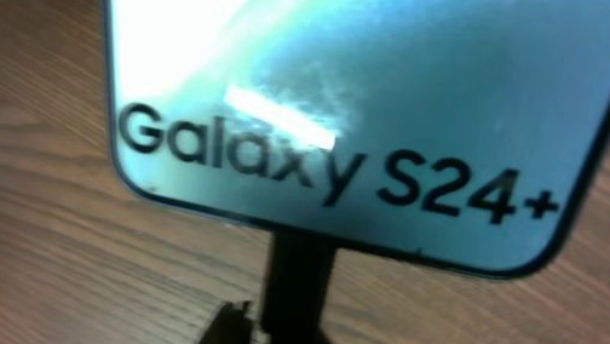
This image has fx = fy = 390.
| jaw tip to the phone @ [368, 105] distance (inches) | 2.4 |
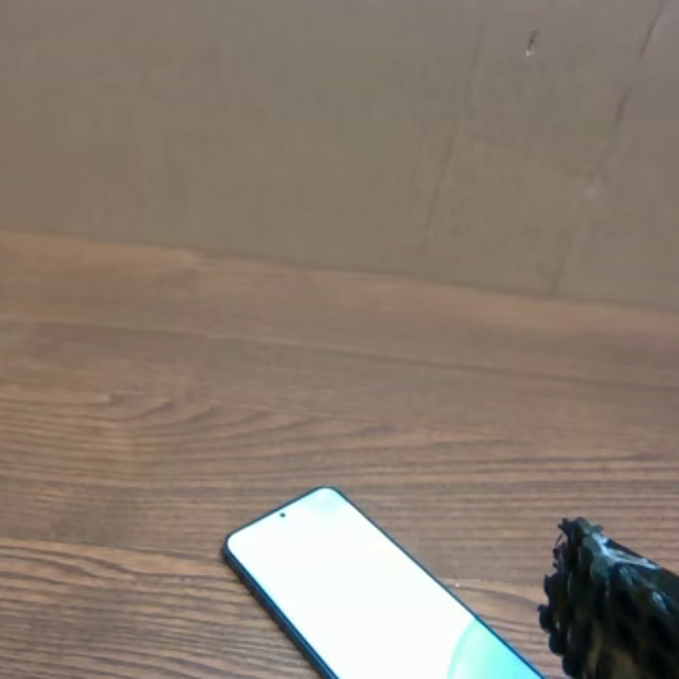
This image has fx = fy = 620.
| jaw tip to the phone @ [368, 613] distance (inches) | 8.0 |
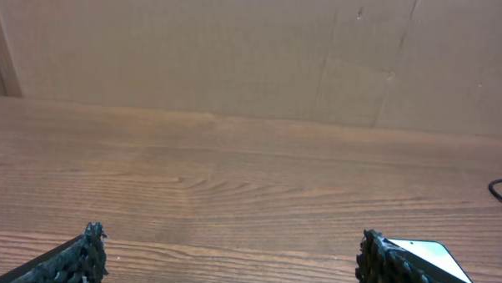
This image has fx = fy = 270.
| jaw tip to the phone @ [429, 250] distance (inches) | 12.4 |
